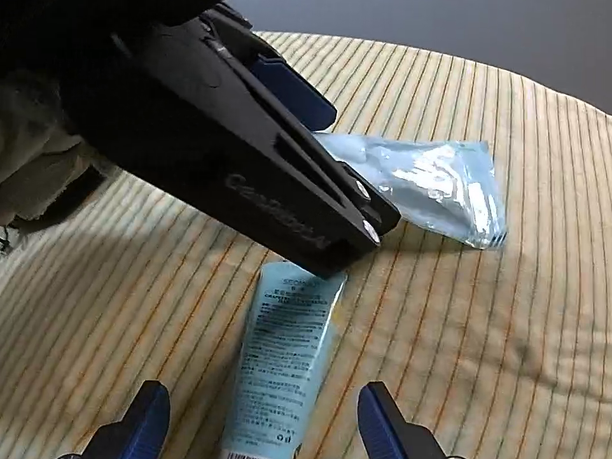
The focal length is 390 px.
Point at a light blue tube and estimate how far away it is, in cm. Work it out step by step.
Pixel: (286, 343)
Opposite edges: (234, 392), (311, 409)
Span in the image = √((311 − 234)² + (409 − 392)²) = 79 px
Actual span ≈ 2.7 cm
Distance from the camera = focal length × actual span ÷ span in the image = 390 × 2.7 ÷ 79 = 13.3 cm
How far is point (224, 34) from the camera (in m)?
0.13
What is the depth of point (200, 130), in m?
0.07
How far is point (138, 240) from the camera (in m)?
0.19
